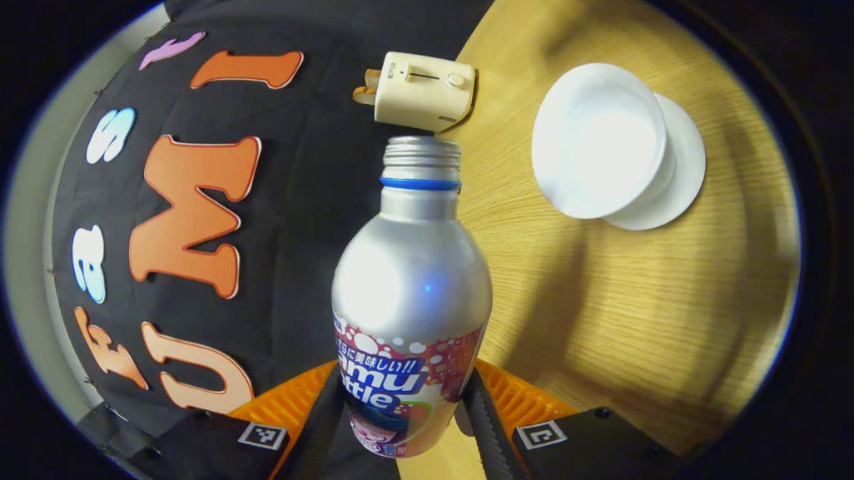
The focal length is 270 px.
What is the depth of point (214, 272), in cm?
44.5
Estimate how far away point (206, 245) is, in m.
0.437
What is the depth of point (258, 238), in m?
0.478
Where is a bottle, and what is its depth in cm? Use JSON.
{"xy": [410, 289], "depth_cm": 8.0}
